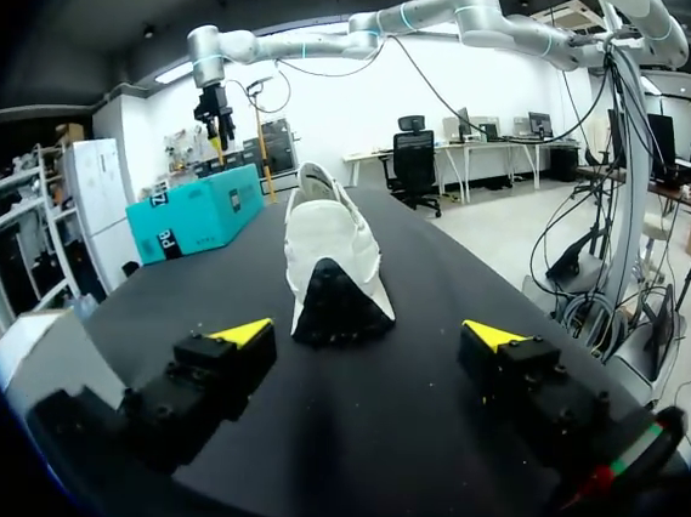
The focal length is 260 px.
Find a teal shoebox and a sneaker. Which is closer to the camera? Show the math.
Teal shoebox: at (194, 217), depth ≈ 47.1 cm
Sneaker: at (332, 253), depth ≈ 18.0 cm
Depths: 18.0 < 47.1
Closer: sneaker
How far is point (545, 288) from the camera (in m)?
0.774
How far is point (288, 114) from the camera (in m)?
2.913
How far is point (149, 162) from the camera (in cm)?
268.0
